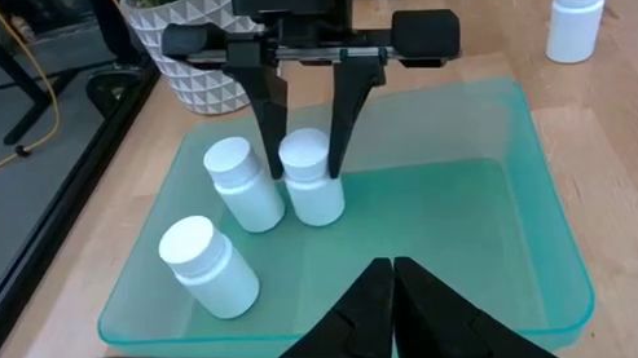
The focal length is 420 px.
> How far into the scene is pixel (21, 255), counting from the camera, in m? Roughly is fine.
0.37 metres or so.
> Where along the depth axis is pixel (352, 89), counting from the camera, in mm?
Roughly 261 millimetres from the viewpoint.
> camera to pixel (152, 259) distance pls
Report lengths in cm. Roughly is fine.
It's roughly 27 centimetres from the lens.
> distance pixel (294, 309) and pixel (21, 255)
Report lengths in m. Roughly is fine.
roughly 0.26 metres
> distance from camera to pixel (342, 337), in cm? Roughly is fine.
Estimated at 6 centimetres.
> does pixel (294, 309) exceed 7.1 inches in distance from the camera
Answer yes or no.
Yes
